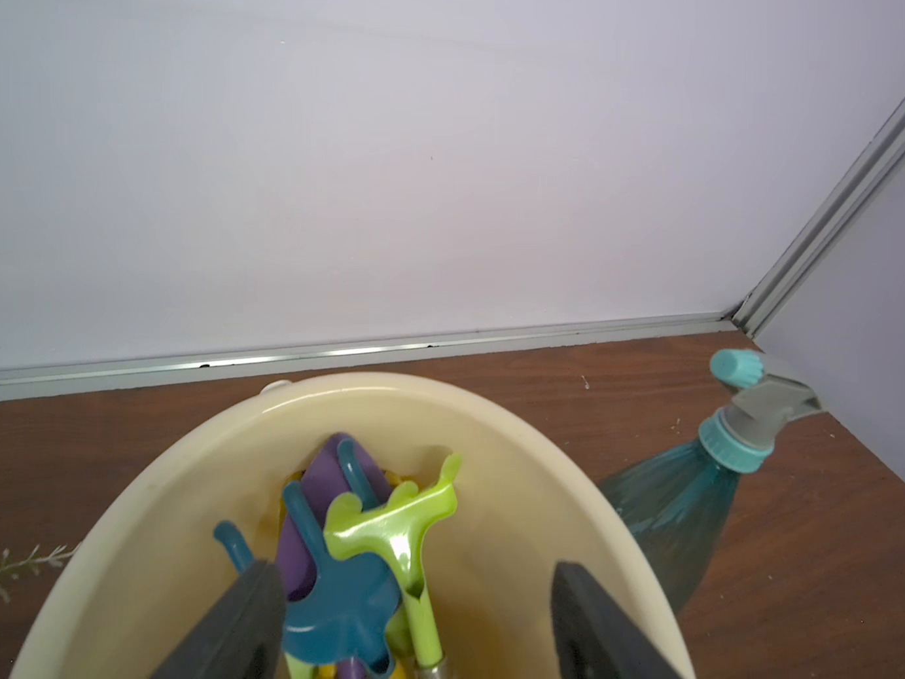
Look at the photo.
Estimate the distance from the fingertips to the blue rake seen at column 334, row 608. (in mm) 128 millimetres, roughly.
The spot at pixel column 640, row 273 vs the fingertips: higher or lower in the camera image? In the camera image, the spot at pixel column 640, row 273 appears higher than the fingertips.
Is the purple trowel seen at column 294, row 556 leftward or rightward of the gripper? Hmm, left.
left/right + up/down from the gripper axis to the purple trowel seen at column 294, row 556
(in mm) You'd move 55 millimetres left and 101 millimetres down.
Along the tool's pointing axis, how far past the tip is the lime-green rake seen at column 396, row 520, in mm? 79 millimetres forward.
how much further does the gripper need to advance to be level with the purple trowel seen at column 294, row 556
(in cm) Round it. Roughly 8 centimetres ahead of the tips.
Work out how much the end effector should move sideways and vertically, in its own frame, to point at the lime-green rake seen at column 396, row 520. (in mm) Shift 7 millimetres left and 82 millimetres down.
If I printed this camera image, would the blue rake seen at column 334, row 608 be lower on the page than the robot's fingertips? Yes.
